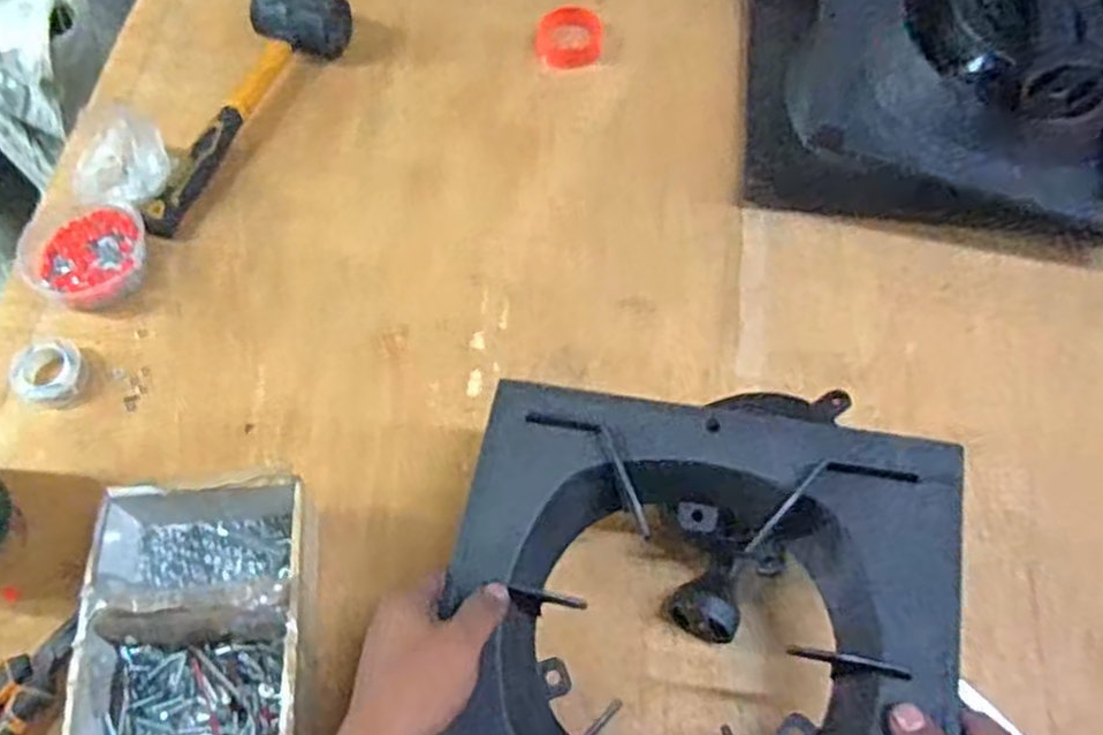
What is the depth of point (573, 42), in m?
0.897
